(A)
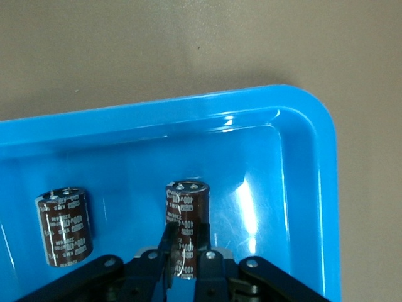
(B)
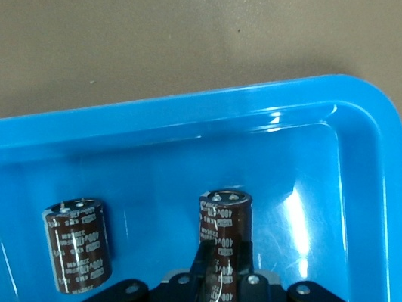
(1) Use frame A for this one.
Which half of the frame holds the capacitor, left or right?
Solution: Left
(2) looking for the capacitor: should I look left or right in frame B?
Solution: Left
